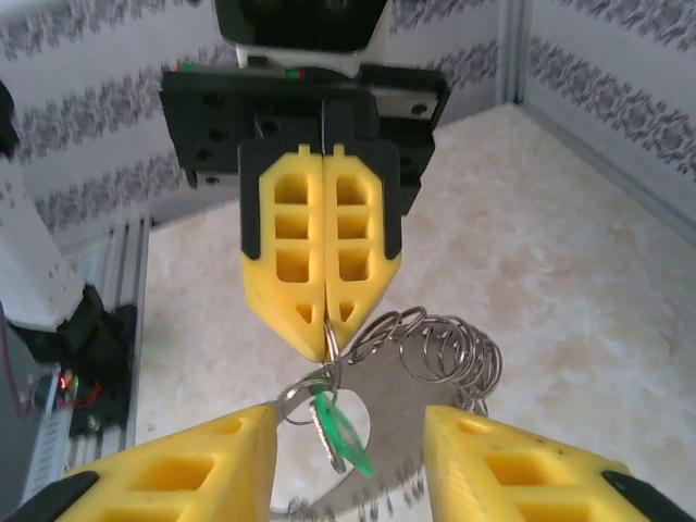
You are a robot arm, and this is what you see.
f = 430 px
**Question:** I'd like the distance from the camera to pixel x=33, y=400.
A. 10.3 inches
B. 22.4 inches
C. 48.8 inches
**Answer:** B. 22.4 inches

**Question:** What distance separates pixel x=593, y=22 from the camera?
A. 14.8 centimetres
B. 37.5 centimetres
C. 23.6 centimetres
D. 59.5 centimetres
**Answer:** D. 59.5 centimetres

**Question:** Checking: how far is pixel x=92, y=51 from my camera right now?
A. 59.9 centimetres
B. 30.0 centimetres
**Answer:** A. 59.9 centimetres

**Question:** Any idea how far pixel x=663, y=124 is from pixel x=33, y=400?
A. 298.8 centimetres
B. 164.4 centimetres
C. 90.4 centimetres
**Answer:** C. 90.4 centimetres

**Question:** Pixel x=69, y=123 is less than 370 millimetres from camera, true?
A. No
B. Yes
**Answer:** A. No

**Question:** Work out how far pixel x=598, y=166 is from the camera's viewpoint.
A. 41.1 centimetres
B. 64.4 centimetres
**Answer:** B. 64.4 centimetres

